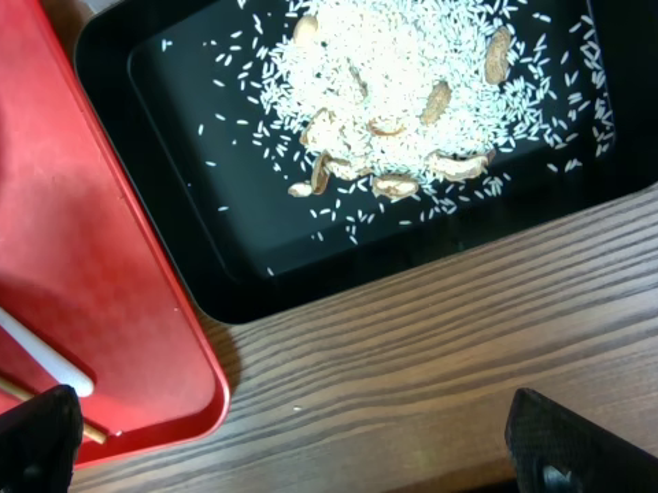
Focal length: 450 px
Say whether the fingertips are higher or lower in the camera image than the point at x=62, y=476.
higher
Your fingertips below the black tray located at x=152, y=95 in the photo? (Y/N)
Y
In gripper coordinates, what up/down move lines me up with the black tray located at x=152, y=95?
0.042 metres up
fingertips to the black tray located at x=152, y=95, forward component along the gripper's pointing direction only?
~0.212 metres
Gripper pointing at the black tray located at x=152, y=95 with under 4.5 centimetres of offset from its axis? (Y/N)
N
